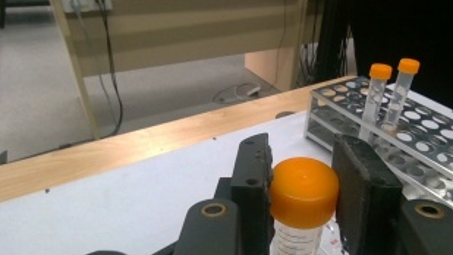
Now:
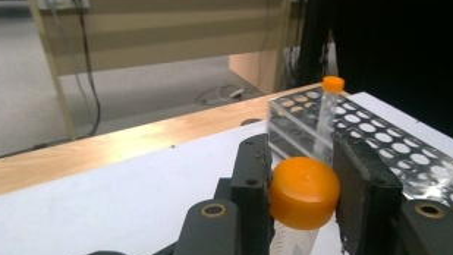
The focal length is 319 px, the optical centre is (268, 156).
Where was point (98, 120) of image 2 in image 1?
[121, 120]
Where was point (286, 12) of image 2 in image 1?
[303, 9]
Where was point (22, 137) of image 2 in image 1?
[48, 137]
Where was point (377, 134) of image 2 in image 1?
[423, 121]
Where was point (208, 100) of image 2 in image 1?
[226, 98]
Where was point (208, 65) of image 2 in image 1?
[224, 64]
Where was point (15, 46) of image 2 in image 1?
[37, 50]
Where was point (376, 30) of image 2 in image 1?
[396, 23]
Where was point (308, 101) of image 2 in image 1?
[349, 91]
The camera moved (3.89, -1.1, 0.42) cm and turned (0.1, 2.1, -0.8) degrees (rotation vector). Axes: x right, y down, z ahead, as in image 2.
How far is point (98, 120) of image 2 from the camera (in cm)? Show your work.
Match in image 1: (121, 120)
Lens distortion: small
Without the rotation = (121, 120) rotated by (-0.1, -2.1, 0.8) degrees = (107, 118)
Disparity in x = 107 - 98 = 9 px, too small to triangulate
Depth by eye ≈ 162.6 cm
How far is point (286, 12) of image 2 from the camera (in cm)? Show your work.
Match in image 1: (303, 9)
Lens distortion: small
Without the rotation = (303, 9) rotated by (-0.1, -2.1, 0.8) degrees = (293, 11)
Disparity in x = 293 - 286 = 7 px, too small to triangulate
Depth by eye ≈ 169.4 cm
